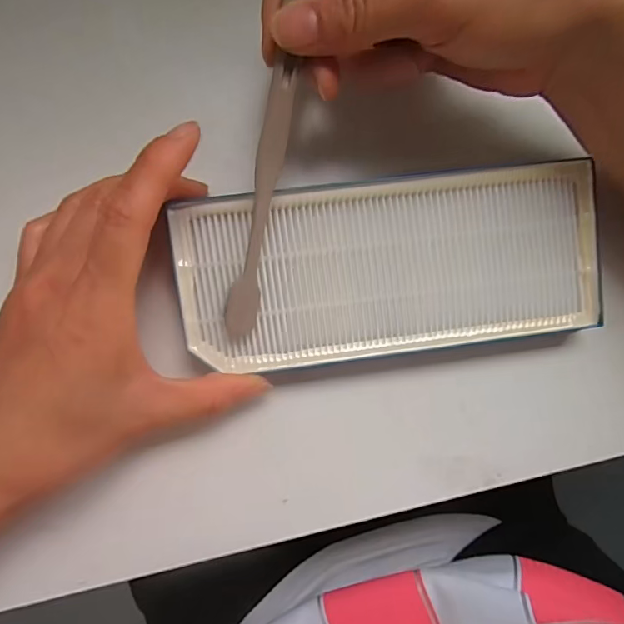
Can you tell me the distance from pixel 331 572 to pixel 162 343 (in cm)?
24.1

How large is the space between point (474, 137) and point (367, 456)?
0.173 meters

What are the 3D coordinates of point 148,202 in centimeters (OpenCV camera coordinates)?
(-6.0, -4.0, 17.9)

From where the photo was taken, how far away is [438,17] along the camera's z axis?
168 millimetres

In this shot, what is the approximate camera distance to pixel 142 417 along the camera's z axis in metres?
0.201

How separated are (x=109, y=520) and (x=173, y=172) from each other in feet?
0.573

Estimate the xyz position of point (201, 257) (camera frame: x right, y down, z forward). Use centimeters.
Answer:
(-5.2, -2.5, 22.5)

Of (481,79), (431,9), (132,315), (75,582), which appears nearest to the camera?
(431,9)

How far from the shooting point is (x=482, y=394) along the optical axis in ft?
0.862

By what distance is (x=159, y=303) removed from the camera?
23.8cm

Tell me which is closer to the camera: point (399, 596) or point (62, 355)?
point (62, 355)

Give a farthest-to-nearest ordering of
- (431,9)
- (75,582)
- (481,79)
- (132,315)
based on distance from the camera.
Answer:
(75,582) > (481,79) > (132,315) > (431,9)

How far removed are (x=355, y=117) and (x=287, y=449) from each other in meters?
0.173

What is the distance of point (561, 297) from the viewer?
246mm

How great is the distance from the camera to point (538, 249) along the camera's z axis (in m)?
0.243

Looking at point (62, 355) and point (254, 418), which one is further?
point (254, 418)

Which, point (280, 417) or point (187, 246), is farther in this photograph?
point (280, 417)

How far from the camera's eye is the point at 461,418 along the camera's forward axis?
0.260 metres

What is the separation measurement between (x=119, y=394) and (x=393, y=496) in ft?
0.492

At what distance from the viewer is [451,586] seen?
0.225 meters

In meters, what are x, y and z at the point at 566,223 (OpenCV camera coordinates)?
(0.126, -0.043, 0.241)

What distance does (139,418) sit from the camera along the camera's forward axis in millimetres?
201
